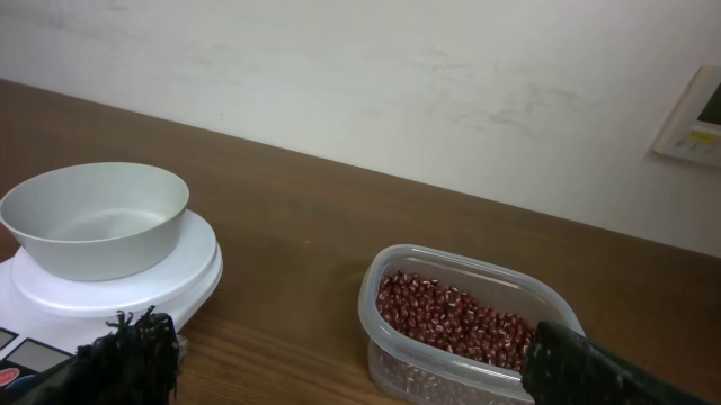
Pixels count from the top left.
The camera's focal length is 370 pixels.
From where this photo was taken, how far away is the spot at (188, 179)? 0.496 metres.
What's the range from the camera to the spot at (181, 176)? 0.502 metres.
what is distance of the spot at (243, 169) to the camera 0.553 metres.
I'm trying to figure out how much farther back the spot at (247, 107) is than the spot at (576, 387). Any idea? 0.554 metres.
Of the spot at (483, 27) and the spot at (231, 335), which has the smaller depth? The spot at (231, 335).
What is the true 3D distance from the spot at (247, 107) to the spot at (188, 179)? 0.193 metres.
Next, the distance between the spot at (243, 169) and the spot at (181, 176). 0.088 metres.
